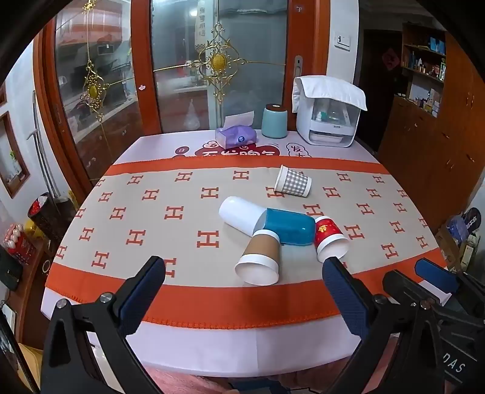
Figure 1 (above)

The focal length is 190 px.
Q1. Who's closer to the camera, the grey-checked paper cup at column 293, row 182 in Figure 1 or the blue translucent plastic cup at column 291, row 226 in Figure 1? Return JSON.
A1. {"value": "blue translucent plastic cup"}

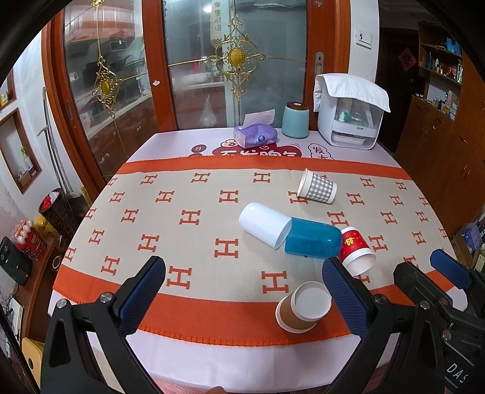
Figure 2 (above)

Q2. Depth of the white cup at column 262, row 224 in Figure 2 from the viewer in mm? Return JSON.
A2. {"value_mm": 338}

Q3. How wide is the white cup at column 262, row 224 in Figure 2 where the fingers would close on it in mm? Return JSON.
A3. {"value_mm": 63}

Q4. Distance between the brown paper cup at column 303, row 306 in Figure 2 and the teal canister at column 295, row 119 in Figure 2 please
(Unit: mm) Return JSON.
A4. {"value_mm": 649}

